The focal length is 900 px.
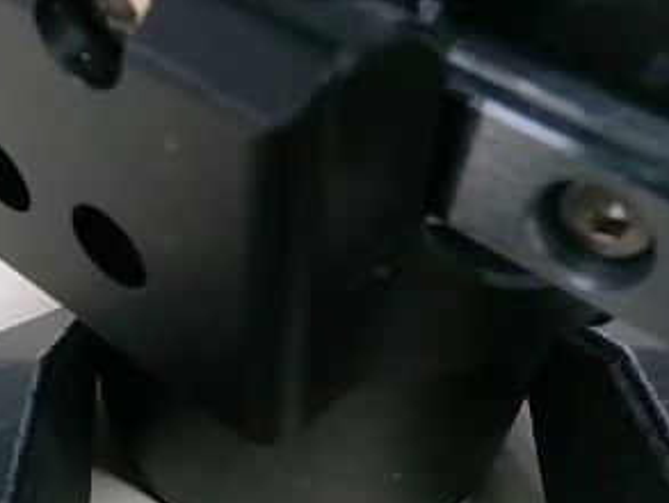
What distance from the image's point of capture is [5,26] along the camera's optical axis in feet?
0.17

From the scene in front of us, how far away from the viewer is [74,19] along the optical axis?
0.05 meters

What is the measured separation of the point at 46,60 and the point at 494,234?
0.03m

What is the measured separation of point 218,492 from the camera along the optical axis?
0.08m

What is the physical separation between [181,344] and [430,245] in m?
0.02

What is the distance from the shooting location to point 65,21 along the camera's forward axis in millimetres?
53

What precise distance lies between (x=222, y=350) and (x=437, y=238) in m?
0.01

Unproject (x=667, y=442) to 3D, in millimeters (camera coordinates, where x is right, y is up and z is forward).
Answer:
(24, -14, 68)

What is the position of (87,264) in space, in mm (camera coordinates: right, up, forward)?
(-16, -1, 58)

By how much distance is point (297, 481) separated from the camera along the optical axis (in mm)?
76

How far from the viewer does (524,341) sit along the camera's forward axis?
0.07 meters

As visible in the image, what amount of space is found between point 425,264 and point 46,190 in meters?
0.03

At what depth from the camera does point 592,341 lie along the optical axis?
0.253 ft

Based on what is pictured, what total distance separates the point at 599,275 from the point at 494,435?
0.04 m

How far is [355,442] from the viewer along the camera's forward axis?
2.86 inches

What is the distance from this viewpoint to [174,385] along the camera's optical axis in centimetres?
6.1

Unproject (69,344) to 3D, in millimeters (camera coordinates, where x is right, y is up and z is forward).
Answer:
(-23, -8, 76)
